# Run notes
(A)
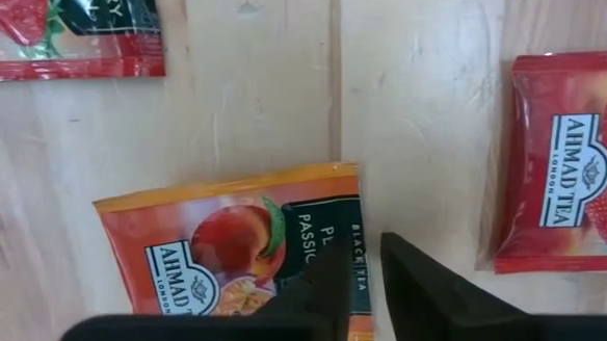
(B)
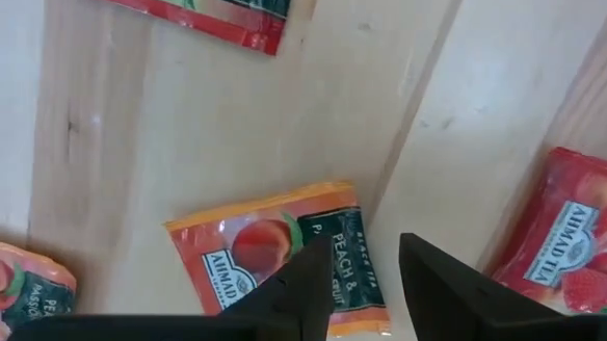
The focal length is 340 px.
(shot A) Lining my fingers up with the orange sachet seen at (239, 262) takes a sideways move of four centimetres to the left.
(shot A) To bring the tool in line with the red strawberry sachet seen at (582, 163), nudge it right.
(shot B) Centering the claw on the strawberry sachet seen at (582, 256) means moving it eight centimetres to the right and one centimetre down.
